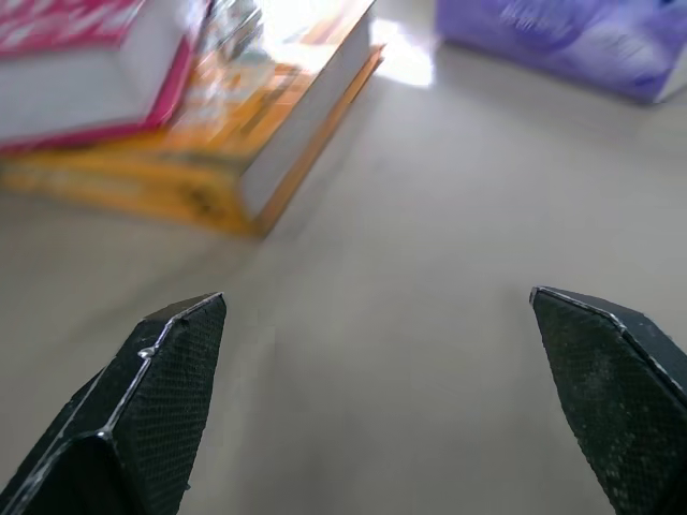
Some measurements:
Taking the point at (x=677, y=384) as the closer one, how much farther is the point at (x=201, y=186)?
7.9 cm
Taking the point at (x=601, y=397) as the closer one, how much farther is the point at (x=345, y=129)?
12.6 cm
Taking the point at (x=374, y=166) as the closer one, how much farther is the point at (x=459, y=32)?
4.9 cm
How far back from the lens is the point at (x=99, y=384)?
6.3 cm
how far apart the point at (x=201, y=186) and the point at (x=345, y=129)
8.6 cm
